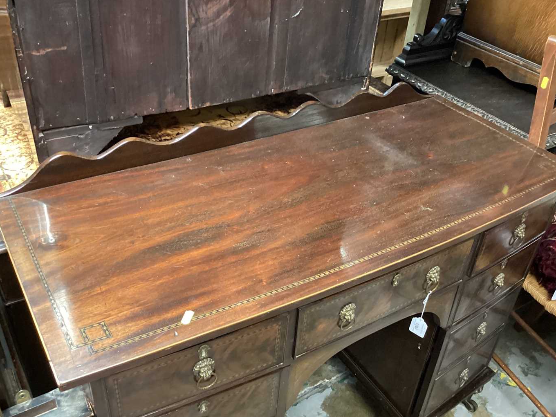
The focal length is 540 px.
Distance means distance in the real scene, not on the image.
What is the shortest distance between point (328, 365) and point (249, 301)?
3.63 feet

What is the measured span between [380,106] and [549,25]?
829 millimetres

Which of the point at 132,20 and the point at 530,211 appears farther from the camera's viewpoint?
the point at 530,211

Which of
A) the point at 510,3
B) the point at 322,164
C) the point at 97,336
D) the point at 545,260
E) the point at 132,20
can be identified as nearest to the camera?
the point at 97,336

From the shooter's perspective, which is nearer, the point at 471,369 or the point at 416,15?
the point at 471,369

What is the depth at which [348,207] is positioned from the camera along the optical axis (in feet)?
3.42

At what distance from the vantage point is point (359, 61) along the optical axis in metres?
1.33

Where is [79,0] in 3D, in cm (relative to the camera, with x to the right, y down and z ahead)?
(-33, -35, 91)

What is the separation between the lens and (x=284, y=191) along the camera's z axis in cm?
107

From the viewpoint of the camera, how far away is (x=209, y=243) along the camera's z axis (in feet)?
3.04

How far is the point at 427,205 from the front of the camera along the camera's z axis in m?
1.07

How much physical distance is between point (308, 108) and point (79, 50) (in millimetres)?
523

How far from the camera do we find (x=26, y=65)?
0.93 metres

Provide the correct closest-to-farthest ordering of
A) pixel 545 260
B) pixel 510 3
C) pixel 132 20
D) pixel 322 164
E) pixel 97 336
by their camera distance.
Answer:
pixel 97 336 < pixel 132 20 < pixel 322 164 < pixel 545 260 < pixel 510 3

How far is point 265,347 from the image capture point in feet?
2.94

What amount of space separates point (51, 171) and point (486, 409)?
151cm

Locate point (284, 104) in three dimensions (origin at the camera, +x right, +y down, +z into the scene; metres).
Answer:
(0.02, -0.27, 1.40)

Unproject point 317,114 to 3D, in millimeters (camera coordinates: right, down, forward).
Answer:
(95, -224, 1288)

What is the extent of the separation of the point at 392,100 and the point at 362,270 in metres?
0.65

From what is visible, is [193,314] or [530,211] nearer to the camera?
[193,314]

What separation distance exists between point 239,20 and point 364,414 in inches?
49.7

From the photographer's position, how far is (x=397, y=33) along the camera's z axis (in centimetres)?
214

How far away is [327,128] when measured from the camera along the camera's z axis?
1.29m
